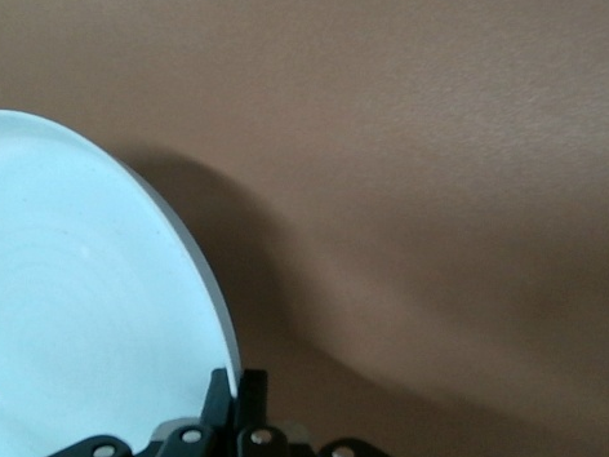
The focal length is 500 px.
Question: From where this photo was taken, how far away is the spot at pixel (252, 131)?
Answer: Roughly 198 mm.

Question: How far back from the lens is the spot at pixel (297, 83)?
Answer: 189 mm.

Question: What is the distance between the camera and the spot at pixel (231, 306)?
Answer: 208 mm.

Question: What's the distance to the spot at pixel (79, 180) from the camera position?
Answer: Looks like 176 mm.

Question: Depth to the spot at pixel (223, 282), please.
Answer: Maybe 209 mm.

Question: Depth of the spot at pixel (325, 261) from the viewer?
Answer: The camera is 188 mm from the spot at pixel (325, 261).

